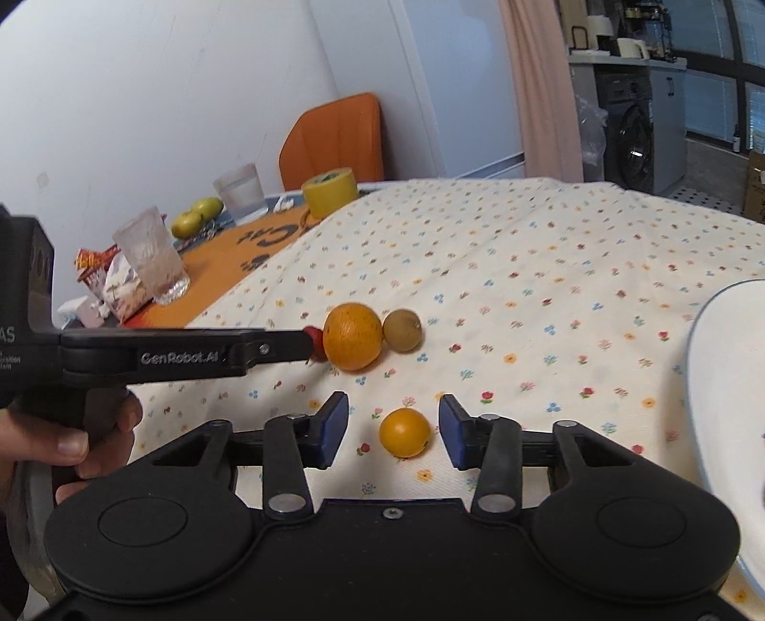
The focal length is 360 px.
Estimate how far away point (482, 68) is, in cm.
81.7
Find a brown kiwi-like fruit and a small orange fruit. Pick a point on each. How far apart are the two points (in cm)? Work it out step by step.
Brown kiwi-like fruit: pixel (402, 328), depth ≈ 22.6 cm
Small orange fruit: pixel (352, 339), depth ≈ 21.3 cm
Difference in the image plane ≈ 3.1 cm
Depth difference = 22.6 − 21.3 = 1.3 cm
Straight-line distance = √(difference in the image plane² + depth difference²) = √(3.1² + 1.3²) = 3.4 cm
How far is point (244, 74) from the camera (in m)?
0.960
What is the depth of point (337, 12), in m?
0.827
